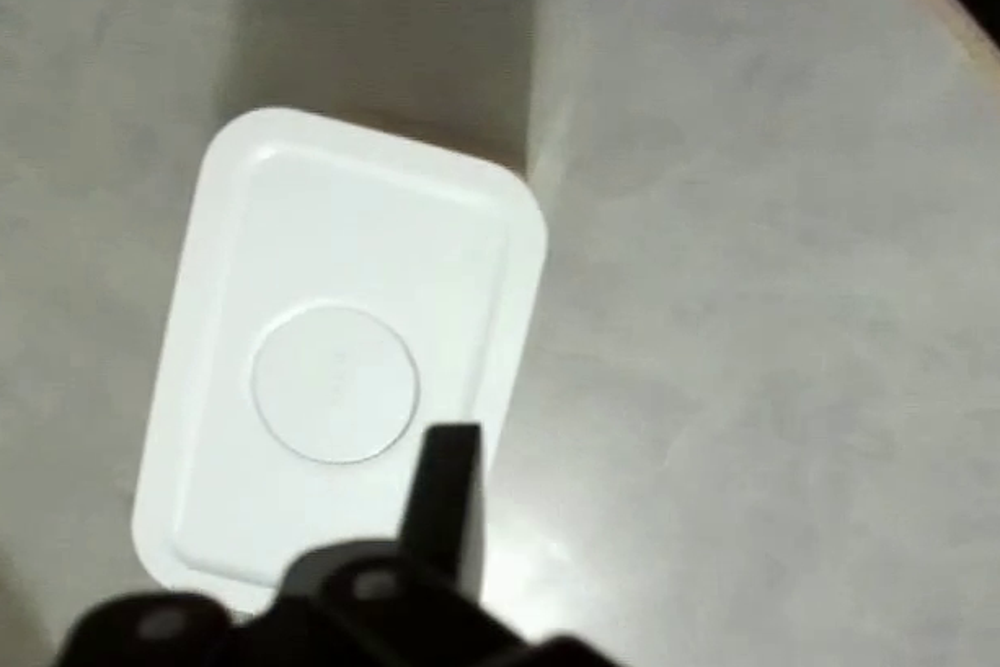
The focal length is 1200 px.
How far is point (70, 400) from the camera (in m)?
0.534
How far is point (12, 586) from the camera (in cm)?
55.2
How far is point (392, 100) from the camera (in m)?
0.510
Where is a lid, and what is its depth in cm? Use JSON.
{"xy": [340, 351], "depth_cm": 36.5}
